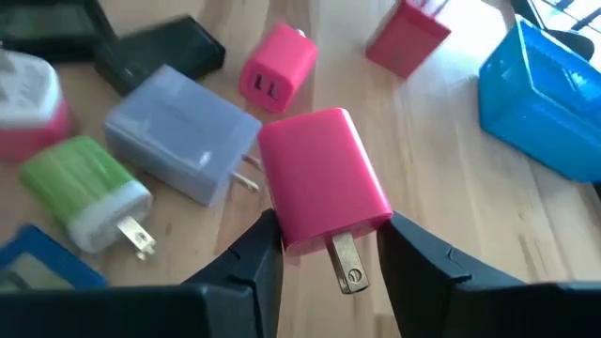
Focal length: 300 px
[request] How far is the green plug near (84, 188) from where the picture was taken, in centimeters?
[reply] roughly 11.0 cm
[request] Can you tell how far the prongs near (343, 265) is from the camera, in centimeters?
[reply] roughly 8.5 cm
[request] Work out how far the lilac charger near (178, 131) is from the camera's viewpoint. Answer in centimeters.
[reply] roughly 13.8 cm
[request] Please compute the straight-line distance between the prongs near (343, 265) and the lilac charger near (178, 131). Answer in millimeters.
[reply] roughly 97 mm
